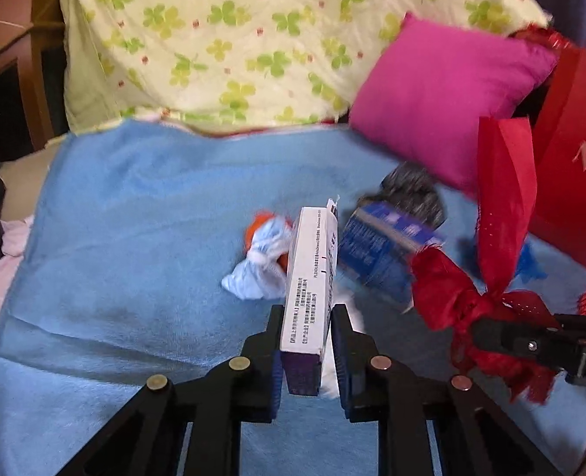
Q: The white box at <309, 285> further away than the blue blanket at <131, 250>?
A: no
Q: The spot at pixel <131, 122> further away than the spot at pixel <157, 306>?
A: yes
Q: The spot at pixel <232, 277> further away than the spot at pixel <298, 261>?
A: yes
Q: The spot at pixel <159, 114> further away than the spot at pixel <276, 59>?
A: no
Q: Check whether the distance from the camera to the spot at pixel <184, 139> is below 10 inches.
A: no
